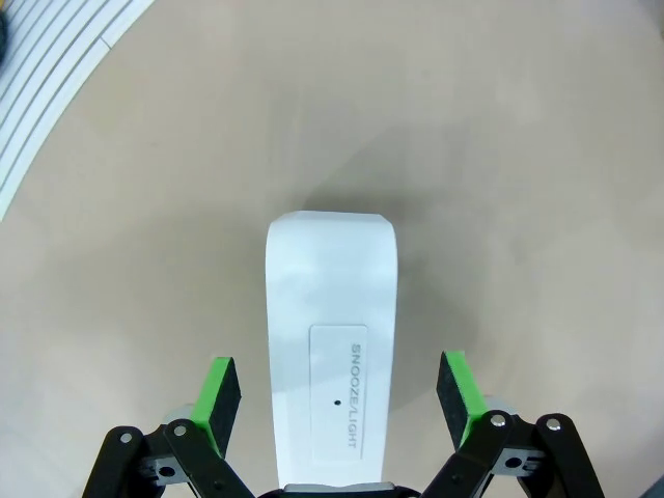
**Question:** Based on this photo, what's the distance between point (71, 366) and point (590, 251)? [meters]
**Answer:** 0.366 meters or so.

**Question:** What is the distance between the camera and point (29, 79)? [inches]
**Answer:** That's 12.3 inches.

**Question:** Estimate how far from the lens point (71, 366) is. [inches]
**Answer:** Close to 8.9 inches.

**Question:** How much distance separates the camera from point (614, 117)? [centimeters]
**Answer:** I'd say 17.9 centimeters.

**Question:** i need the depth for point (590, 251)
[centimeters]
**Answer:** That's 19.6 centimeters.

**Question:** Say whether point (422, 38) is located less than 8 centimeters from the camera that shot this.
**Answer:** No

